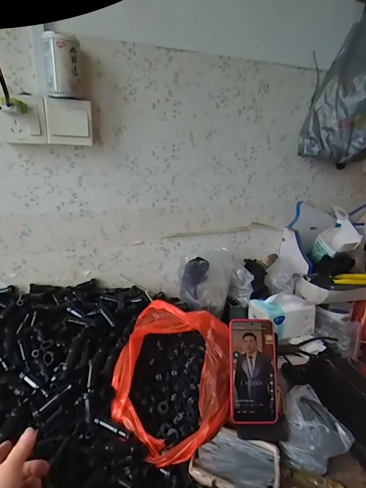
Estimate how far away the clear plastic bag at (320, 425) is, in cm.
49.4
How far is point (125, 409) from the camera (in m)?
0.442
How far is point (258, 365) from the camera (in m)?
0.484
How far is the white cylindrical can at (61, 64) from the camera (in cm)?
54.4
